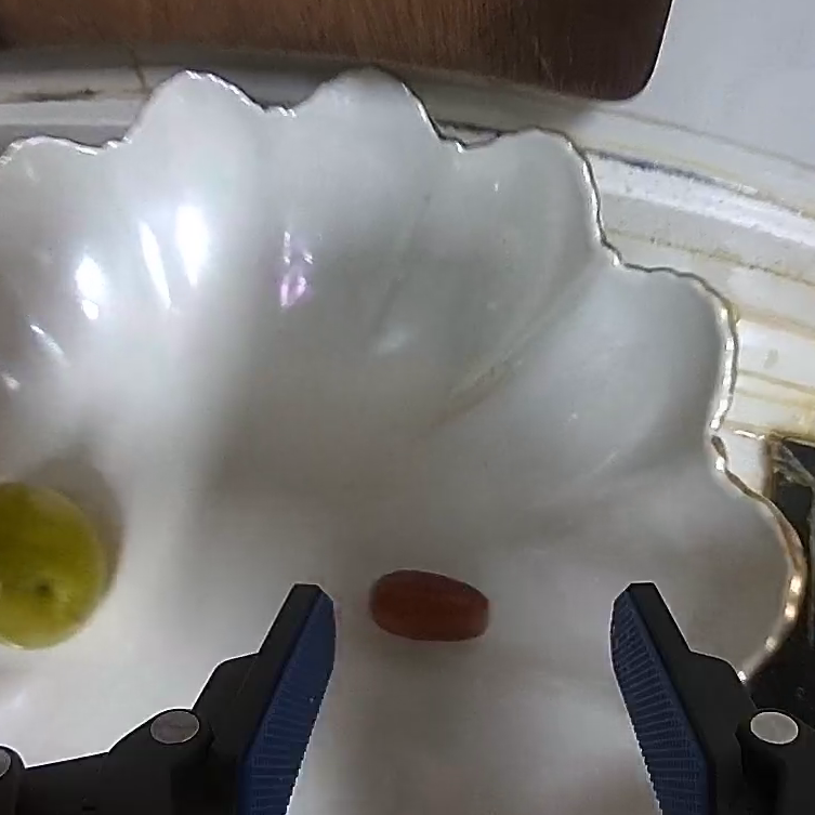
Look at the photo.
To get to the small reddish-brown oval fruit at <418, 604>, does the white scalloped bowl at <333, 345> need to travel up or down in the frame?
a: up b: down
b
Does the small reddish-brown oval fruit at <418, 604> have a width larger than 0.3 inches?
a: No b: Yes
b
